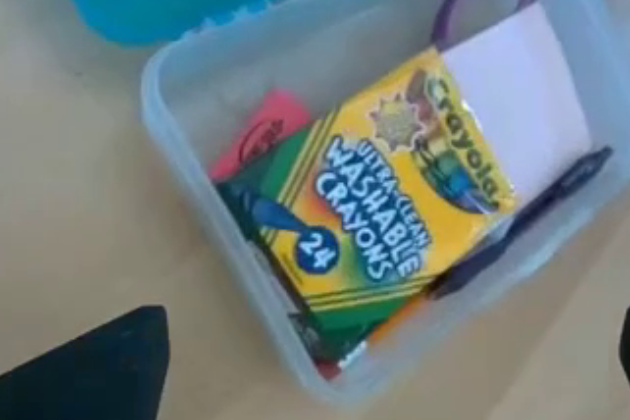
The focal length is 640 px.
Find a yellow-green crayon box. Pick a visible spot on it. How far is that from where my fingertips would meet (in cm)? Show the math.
Where the fingertips would meet: pixel (389, 340), depth ≈ 11.0 cm
Yellow-green crayon box: pixel (375, 195), depth ≈ 21.9 cm
Ahead = object depth − fingertip depth = 21.9 − 11.0 = 10.9 cm
Right of the fingertips ≈ 0.5 cm
Down from the fingertips ≈ -3.1 cm
Straight-line distance = √(ahead² + right² + down²) = √(10.9² + 0.5² + (-3.1)²) = 11.3 cm
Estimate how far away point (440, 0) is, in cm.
28.3
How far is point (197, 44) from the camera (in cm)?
21.0
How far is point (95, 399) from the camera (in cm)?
8.0
